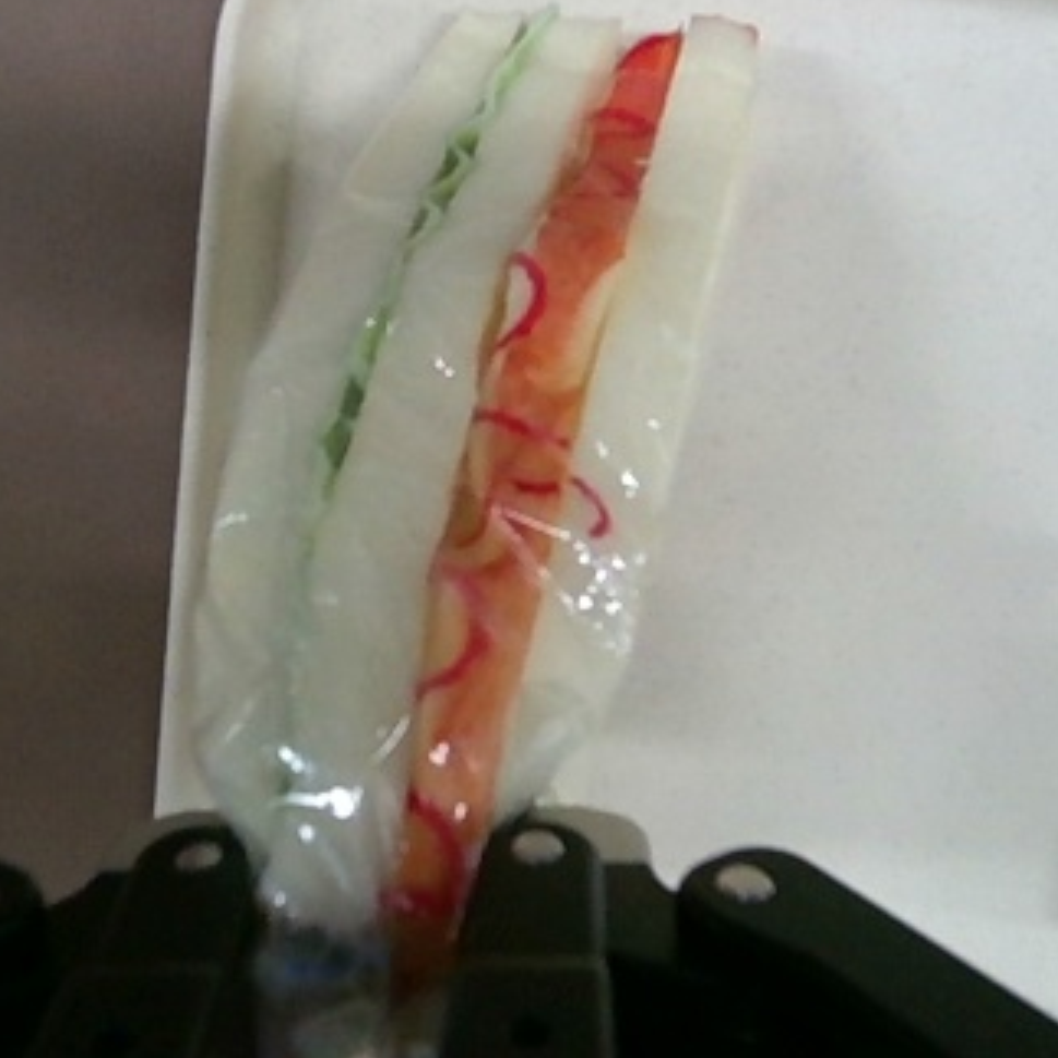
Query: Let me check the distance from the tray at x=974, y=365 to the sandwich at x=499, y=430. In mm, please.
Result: 113
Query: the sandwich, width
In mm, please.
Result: 47
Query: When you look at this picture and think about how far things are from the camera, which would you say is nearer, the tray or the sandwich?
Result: sandwich
